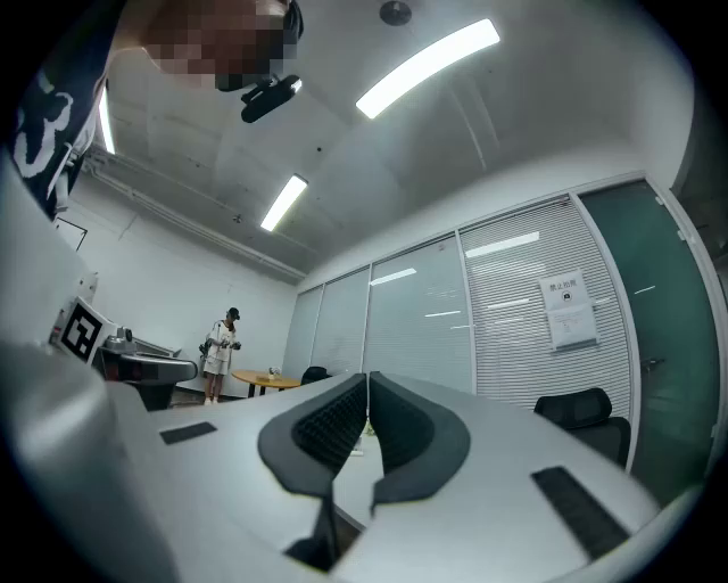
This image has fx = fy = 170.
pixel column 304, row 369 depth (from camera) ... 253 cm.
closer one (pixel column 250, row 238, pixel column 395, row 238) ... Pixel column 395, row 238.
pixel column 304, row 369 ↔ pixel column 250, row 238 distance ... 322 cm.
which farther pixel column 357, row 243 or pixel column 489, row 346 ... Pixel column 357, row 243.
